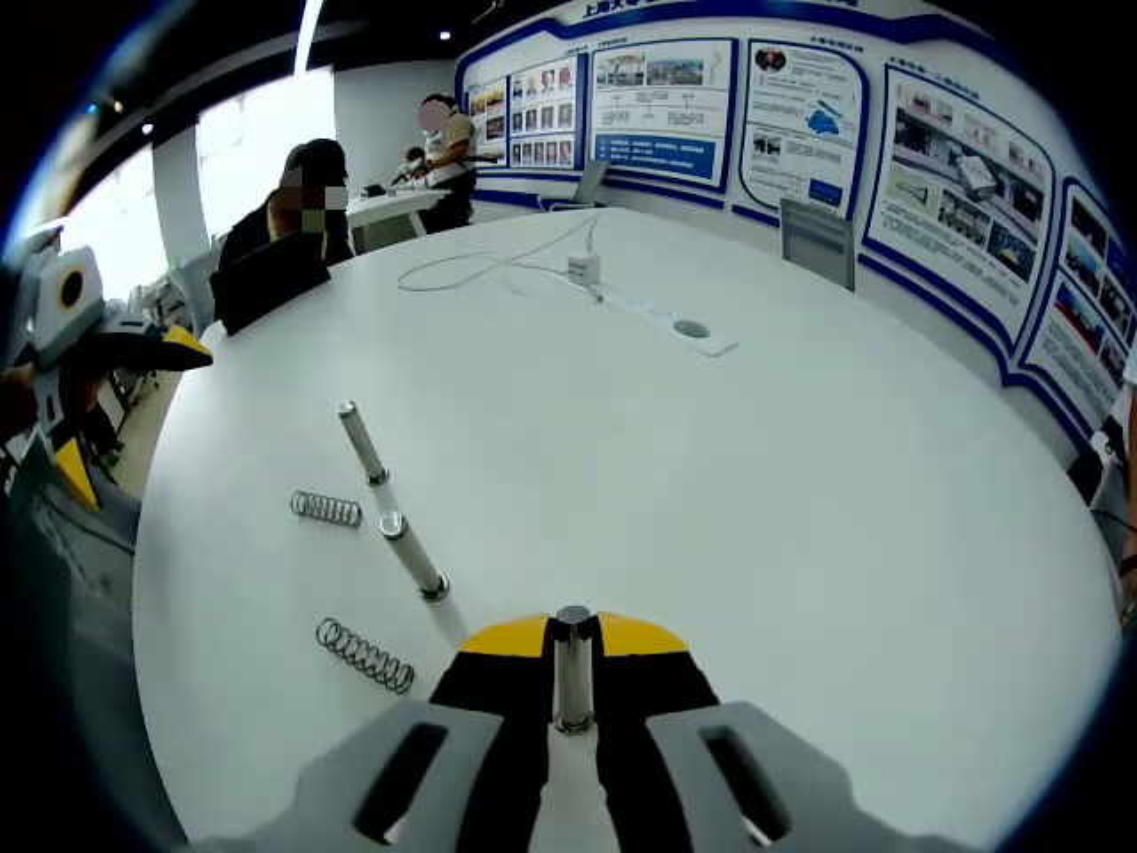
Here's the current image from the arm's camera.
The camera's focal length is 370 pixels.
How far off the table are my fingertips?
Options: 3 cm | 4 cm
4 cm
